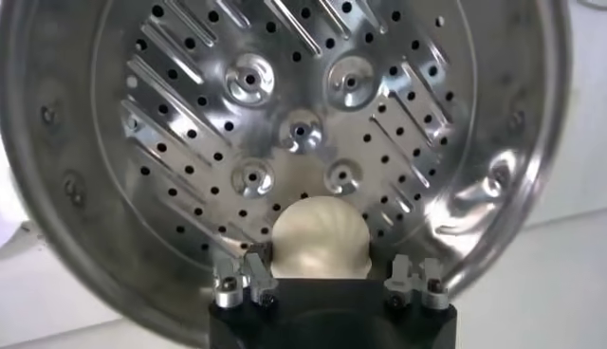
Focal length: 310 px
How much farther than the spot at pixel <239, 111> is the spot at pixel <16, 218> from the camera? Roughly is fine.
=> 5 in
Which is nearer in depth, the spot at pixel <329, 298> or the spot at pixel <183, 87>?
=> the spot at pixel <329, 298>
What's the 3D distance the spot at pixel <102, 94> to the baozi at <320, 237>? Roughly is fine.
=> 7 in
What's the range from the camera to the baozi at <320, 237>? Roughly is fine.
=> 9 in
For this image, determine the depth of the spot at pixel <102, 94>. Roughly is fine.
=> 8 in
How far from the camera would you say the spot at pixel <564, 295> is? Roughly is fine.
=> 19 in
